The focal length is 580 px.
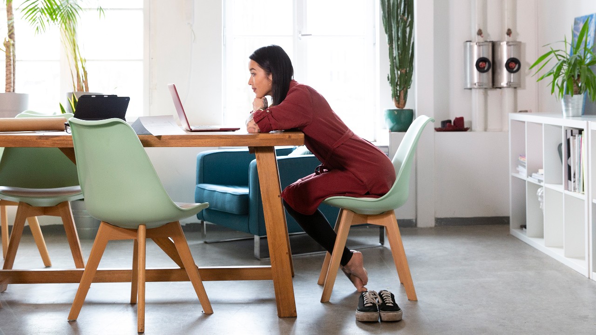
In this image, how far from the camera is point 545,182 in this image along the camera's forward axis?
387cm

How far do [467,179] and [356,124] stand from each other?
112cm

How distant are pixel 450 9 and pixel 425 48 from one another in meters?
0.59

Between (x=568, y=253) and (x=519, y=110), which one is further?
(x=519, y=110)

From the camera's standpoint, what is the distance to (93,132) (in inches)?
91.8

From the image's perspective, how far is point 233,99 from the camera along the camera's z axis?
5188 mm

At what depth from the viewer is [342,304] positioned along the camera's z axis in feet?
9.32

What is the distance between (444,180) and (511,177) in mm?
577

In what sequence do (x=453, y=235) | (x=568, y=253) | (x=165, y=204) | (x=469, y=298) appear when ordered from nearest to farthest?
(x=165, y=204), (x=469, y=298), (x=568, y=253), (x=453, y=235)

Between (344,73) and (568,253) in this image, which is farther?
(344,73)

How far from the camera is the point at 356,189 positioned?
292 centimetres

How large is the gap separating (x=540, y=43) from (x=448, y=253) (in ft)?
7.25

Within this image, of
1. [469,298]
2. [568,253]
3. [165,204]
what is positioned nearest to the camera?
[165,204]

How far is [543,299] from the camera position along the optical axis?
2.88 m

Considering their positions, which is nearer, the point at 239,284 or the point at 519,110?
the point at 239,284

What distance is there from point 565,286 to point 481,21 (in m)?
2.66

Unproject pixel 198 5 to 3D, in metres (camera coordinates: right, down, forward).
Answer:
(-0.84, -1.36, 4.86)

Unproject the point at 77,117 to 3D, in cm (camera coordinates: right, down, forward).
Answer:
(-100, -23, 261)

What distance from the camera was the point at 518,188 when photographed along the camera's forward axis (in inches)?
175

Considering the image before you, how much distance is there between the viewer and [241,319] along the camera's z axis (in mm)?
2625

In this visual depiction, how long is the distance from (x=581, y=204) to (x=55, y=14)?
3.92 meters

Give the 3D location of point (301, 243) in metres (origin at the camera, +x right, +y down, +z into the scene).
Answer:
(0.03, 0.56, 4.26)

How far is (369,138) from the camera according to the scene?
5316 millimetres
